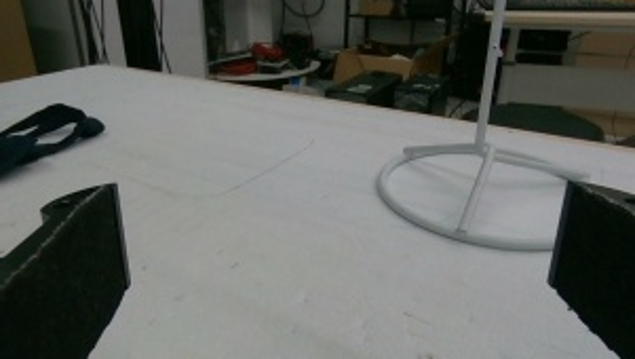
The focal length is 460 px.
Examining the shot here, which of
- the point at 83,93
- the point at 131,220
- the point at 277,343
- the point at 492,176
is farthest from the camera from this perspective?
the point at 83,93

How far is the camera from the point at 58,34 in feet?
6.92

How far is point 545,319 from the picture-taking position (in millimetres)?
194

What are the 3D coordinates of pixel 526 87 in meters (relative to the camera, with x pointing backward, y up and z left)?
(-1.755, 0.342, -0.774)

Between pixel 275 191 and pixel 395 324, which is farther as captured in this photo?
pixel 275 191

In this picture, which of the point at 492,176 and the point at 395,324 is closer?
the point at 395,324

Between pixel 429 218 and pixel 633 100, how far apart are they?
1.79 meters

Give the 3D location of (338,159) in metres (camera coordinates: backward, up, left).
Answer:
(-0.348, 0.015, -0.015)

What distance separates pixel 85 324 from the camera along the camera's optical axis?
0.08 m

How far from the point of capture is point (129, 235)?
0.25 m

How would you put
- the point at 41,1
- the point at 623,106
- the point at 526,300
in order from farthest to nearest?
the point at 41,1, the point at 623,106, the point at 526,300

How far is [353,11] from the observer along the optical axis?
343.7 centimetres

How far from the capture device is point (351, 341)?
0.18m

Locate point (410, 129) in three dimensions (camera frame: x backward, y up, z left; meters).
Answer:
(-0.408, 0.043, -0.080)

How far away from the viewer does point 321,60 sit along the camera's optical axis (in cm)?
336.4

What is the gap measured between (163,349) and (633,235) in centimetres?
15.9

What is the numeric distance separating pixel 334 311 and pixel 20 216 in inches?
7.88

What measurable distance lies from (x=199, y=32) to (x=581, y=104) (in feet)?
6.32

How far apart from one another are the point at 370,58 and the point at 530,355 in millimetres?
2618

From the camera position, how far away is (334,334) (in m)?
0.18

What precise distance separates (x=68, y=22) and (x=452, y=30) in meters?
2.15

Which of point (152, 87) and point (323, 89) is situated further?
point (323, 89)

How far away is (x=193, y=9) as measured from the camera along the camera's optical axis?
2494 millimetres
